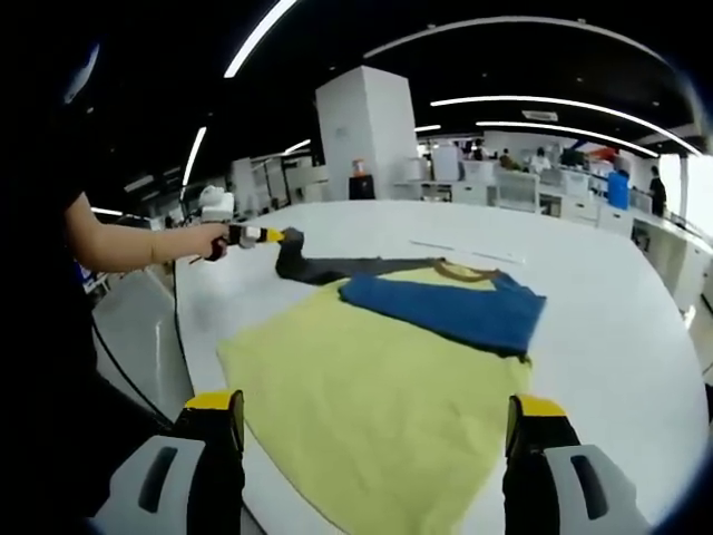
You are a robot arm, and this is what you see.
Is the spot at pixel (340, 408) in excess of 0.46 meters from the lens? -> no
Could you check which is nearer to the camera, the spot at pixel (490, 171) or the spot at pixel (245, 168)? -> the spot at pixel (490, 171)
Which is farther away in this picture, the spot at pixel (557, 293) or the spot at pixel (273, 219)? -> the spot at pixel (273, 219)
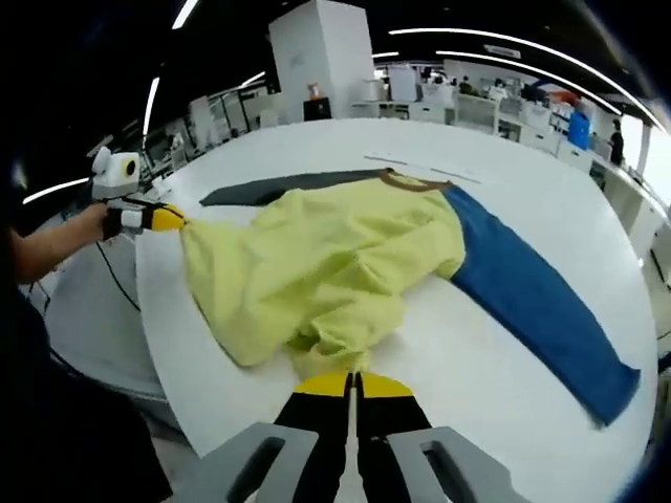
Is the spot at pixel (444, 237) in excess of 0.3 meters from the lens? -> no
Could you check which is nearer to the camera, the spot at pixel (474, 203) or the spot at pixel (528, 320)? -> the spot at pixel (528, 320)
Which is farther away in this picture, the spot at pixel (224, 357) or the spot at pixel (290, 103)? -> the spot at pixel (290, 103)
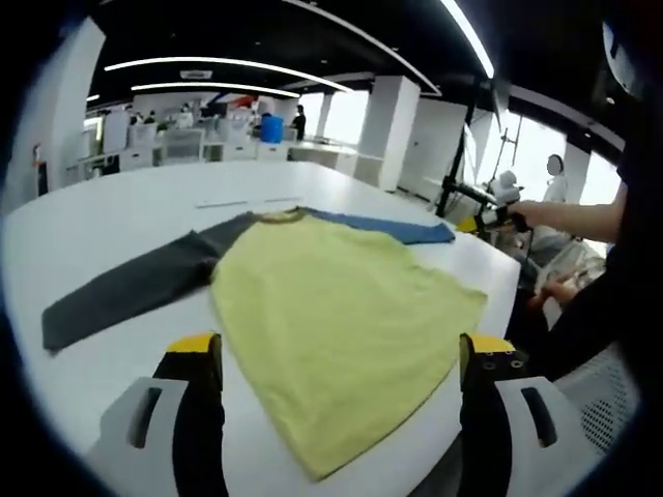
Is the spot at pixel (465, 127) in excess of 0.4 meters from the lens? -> yes
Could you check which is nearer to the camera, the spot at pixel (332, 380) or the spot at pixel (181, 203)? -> the spot at pixel (332, 380)
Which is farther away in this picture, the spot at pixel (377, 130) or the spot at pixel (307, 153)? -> the spot at pixel (377, 130)
